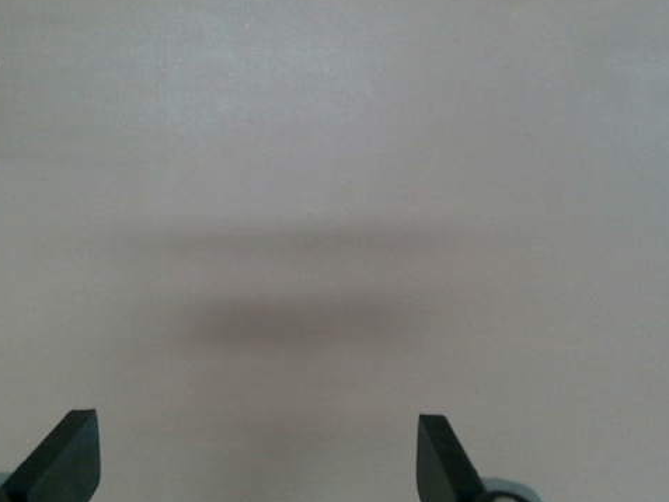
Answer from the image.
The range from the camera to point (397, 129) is 21.8 in.
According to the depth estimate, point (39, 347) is 21.7 in from the camera.
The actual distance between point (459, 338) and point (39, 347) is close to 17.6 in.
